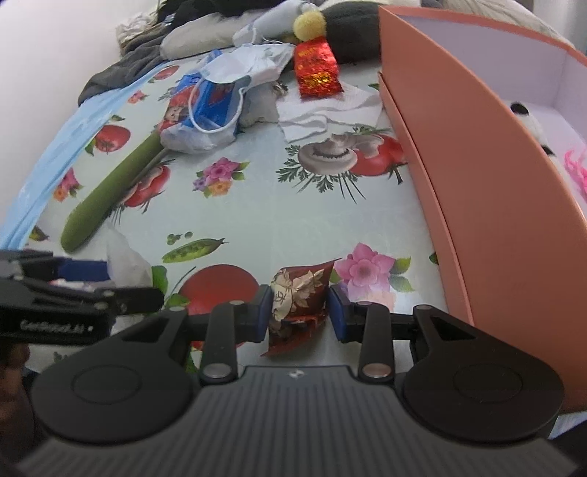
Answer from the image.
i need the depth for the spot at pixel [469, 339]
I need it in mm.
about 64mm
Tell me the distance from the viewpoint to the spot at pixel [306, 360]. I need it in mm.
about 153mm
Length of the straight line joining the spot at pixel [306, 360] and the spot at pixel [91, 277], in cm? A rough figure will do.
about 18cm
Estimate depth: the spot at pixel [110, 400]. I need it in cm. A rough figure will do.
about 4cm
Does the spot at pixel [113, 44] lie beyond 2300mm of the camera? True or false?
false
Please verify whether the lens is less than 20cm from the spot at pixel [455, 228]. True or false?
true
